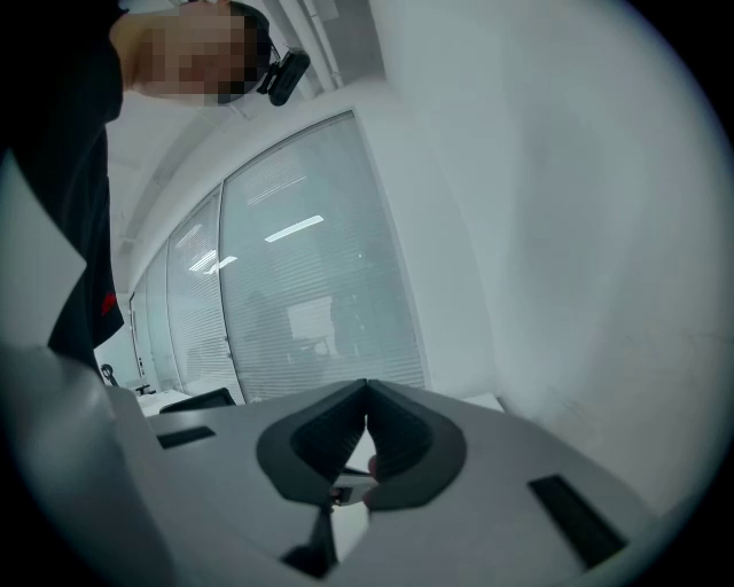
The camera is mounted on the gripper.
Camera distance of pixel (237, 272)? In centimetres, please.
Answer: ~83.7 cm.
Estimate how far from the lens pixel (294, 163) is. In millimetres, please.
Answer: ~795 mm.
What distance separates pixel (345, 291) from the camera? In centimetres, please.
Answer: ~69.5 cm.
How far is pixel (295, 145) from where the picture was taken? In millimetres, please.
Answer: ~806 mm.
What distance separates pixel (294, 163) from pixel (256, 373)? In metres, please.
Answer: ~1.174 m.
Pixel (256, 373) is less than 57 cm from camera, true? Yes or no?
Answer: No.
